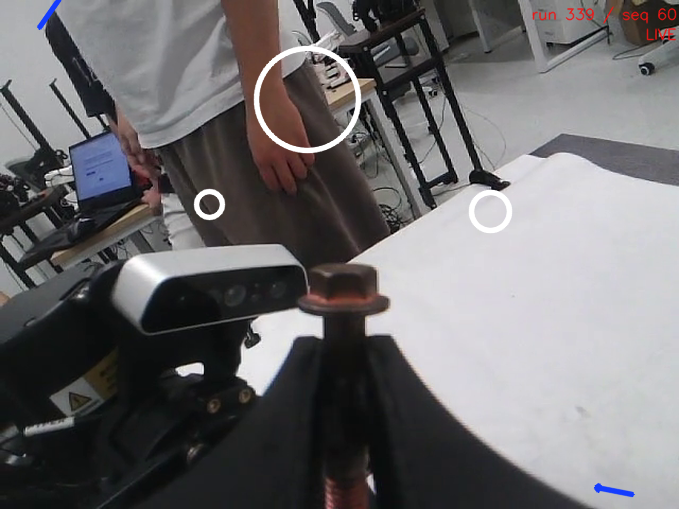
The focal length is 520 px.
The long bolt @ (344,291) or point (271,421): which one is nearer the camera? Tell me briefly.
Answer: Closer: point (271,421)
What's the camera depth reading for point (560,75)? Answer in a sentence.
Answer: I'd say 10 ft.
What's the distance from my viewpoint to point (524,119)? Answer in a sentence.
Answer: The depth is 9 ft.
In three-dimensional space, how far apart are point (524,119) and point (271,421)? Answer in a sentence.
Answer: The distance is about 10 ft.
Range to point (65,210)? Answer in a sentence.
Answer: The camera is 8 ft from point (65,210).
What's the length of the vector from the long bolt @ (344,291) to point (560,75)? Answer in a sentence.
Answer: I'd say 11 ft.
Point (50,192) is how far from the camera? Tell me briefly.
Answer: Looks like 8 ft.
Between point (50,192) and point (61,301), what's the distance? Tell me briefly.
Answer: About 8 ft apart.
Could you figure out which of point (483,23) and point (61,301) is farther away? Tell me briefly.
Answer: Farther: point (483,23)
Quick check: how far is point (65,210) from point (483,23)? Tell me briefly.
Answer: Straight line: 11 ft.
